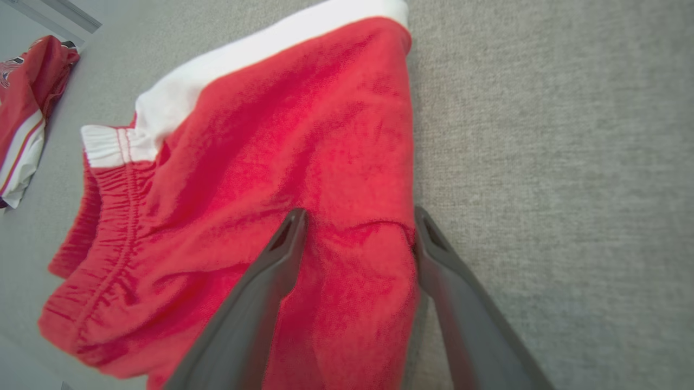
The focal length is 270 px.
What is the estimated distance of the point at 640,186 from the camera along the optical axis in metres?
0.074

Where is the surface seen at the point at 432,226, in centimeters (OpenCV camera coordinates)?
(2.8, 1.1, 8.8)

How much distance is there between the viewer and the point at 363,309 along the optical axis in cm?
8.8

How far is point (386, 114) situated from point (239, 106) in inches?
2.20

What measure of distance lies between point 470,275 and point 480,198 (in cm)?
3.1

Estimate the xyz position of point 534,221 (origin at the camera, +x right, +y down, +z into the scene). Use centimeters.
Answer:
(6.0, 0.8, 8.4)

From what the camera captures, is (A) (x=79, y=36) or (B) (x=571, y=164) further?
(A) (x=79, y=36)

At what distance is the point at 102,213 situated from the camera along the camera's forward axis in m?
0.122

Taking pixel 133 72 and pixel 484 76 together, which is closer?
pixel 484 76

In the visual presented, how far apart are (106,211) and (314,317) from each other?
0.110 meters

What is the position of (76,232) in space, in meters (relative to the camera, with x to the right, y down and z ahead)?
(-0.129, 0.018, 0.123)

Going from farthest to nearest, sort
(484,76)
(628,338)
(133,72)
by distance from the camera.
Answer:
(133,72)
(484,76)
(628,338)

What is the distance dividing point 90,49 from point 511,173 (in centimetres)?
52.6

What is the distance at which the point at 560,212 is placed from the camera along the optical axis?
8.1cm

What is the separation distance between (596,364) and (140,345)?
6.48 inches

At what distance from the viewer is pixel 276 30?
0.334 feet

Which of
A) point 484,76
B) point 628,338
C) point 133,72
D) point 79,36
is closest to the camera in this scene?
point 628,338

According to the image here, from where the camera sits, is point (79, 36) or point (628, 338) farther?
point (79, 36)

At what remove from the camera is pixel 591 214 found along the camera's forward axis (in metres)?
0.078

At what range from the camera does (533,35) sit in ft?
0.318

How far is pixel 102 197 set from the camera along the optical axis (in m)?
0.123

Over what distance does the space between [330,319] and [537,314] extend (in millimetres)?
66

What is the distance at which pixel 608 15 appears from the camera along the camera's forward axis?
0.288 ft
